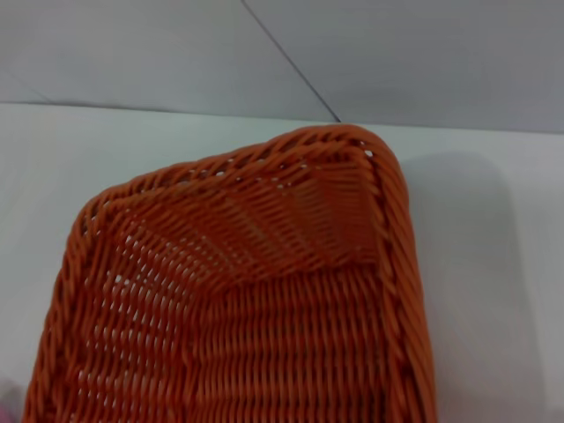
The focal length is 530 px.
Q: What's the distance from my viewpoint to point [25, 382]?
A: The camera is 42.7 centimetres from point [25, 382].
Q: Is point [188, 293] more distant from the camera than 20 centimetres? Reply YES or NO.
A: YES
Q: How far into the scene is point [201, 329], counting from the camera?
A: Approximately 37.1 centimetres.
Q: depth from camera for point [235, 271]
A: Estimated at 37.2 centimetres.
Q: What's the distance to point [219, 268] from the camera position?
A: It's roughly 37.2 centimetres from the lens.
